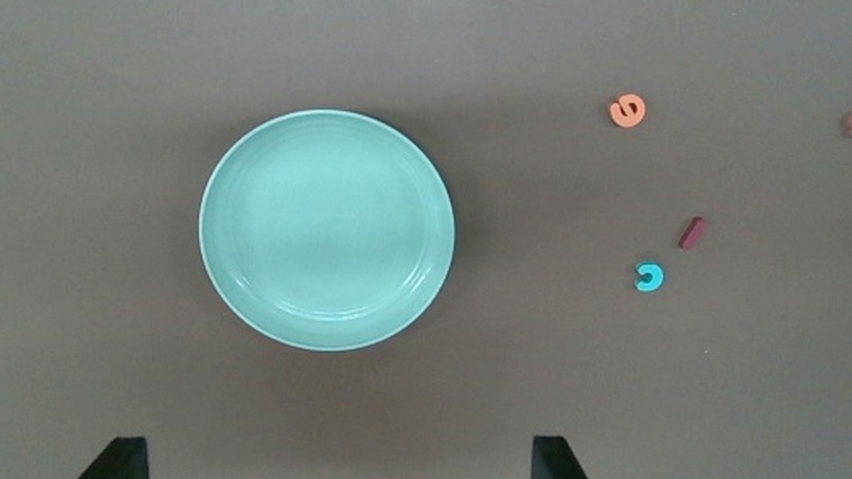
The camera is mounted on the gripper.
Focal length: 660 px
To get my fingers lined up with the green plate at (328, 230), which way and how far do I move sideways (centimeters)? Just the number. Use signs: + is left.
Answer: +3.5
Measured only along the gripper's pointing direction, how far away from the fingertips is the green plate (centimeters)? Just the number.
Answer: 36.7
In the wrist cam, what up/down offset separates the end effector's pointing axis from the green plate (centimeters)? Just the number. Use signs: + is up.
Answer: +0.9
